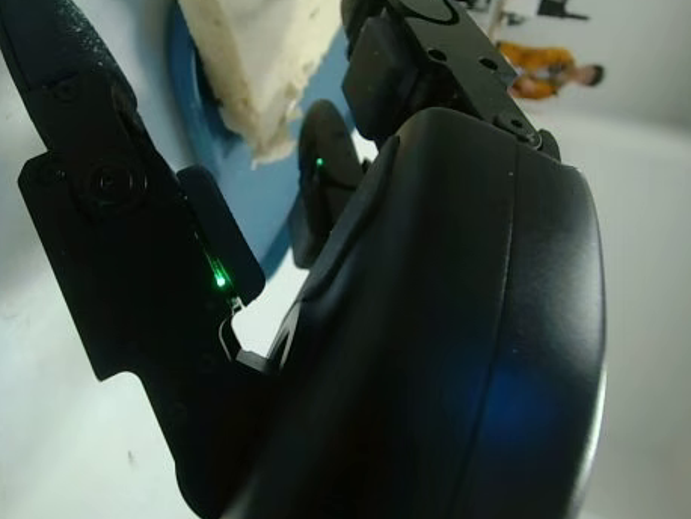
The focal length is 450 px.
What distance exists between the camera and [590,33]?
3.96 metres

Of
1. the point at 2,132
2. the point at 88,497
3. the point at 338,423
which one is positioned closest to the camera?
the point at 338,423

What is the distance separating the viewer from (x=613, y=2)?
3.85 meters

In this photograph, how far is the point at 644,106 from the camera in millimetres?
4070

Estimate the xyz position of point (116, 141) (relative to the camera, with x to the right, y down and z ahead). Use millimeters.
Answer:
(-38, -20, 70)

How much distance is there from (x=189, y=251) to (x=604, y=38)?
4.83 meters

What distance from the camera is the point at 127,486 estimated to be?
22.0cm

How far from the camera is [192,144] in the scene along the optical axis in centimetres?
17.3

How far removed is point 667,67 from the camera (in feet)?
12.84

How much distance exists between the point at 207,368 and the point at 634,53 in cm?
488.2

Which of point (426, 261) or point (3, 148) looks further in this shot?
point (3, 148)

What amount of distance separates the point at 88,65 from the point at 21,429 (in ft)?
0.43

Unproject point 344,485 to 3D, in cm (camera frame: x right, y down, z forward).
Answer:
(0.0, 2.6, 5.7)

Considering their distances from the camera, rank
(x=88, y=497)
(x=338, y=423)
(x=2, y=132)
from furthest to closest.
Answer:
1. (x=88, y=497)
2. (x=2, y=132)
3. (x=338, y=423)

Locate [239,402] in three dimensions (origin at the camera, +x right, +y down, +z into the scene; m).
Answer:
(-0.016, 0.022, 0.070)

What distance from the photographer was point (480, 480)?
57mm

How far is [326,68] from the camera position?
26.9 cm

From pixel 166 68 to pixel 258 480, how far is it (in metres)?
0.14

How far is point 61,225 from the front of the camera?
0.221 feet

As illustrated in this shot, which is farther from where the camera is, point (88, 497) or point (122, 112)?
point (88, 497)

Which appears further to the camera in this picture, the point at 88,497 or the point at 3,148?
the point at 88,497

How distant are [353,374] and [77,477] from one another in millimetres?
178

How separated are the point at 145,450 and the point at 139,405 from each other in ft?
0.11
